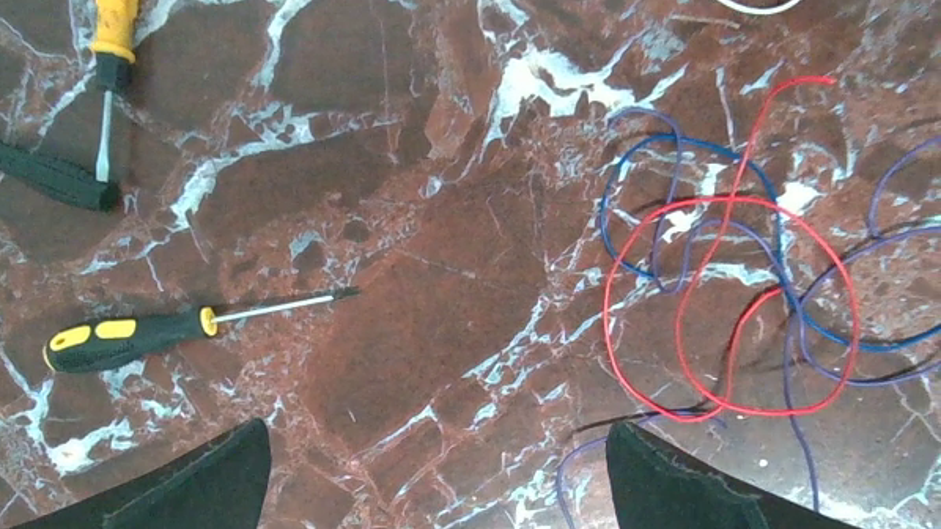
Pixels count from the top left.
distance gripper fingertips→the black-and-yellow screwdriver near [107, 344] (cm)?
21.3 cm.
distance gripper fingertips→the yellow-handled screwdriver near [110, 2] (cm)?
27.4 cm.
